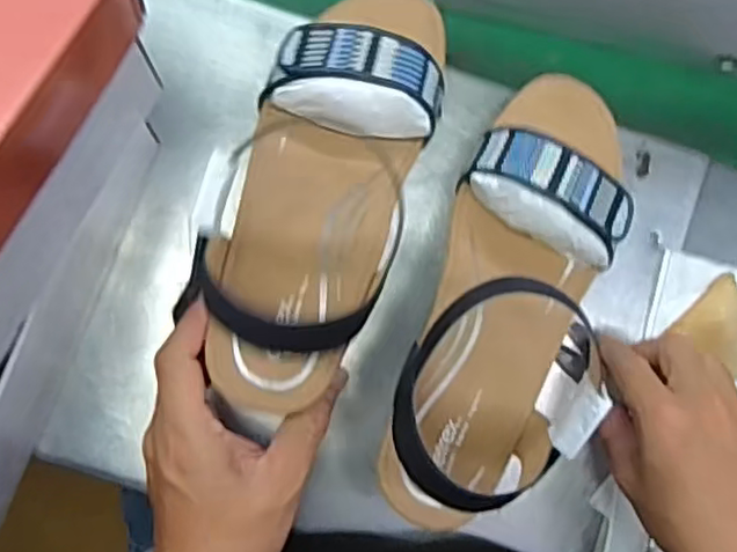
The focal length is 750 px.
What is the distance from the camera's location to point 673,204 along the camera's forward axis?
464 mm

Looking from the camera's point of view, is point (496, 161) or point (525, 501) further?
point (525, 501)

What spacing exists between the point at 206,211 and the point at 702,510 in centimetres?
27.3

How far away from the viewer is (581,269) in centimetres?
42.3

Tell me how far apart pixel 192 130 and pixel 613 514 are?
13.34 inches

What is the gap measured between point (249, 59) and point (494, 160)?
163 millimetres

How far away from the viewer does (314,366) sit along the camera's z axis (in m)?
0.333

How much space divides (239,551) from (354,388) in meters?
0.136

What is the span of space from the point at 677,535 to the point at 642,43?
290 mm

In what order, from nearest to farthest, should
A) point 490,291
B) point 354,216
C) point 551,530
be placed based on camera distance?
point 490,291
point 354,216
point 551,530

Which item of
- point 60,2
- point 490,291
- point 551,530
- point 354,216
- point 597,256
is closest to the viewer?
point 60,2

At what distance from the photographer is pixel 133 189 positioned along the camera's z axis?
1.401ft

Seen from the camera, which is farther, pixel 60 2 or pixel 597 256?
pixel 597 256

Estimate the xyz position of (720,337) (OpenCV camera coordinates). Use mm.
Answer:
(213, 37, 461)

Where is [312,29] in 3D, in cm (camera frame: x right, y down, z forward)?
(-2.9, -12.8, 38.9)

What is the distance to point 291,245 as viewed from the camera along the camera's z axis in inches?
14.11

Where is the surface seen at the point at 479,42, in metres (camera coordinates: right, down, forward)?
(0.070, -0.149, 0.481)

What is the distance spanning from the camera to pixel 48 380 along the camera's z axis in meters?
0.413

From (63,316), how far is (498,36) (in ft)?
1.030

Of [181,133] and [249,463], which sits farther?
[181,133]

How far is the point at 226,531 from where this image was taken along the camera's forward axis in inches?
12.79

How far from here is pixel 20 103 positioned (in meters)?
0.218

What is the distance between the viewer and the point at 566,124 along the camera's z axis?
0.417 metres
